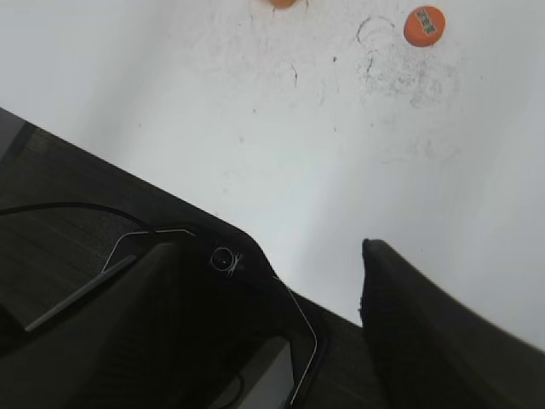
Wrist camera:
what is distance of point (340, 189) to the camera
Report lengths in millimetres.
327mm

What depth does the camera see point (318, 212) at in millimetres?
328mm

At what distance from the camera does point (360, 160) appear in millimetres?
326mm

Which of these two is further from the camera: point (298, 138), point (157, 251)?
point (298, 138)

Point (433, 348) — depth in millimetres?
73mm

What's the range from the camera to point (450, 313) in millimetres?
81mm

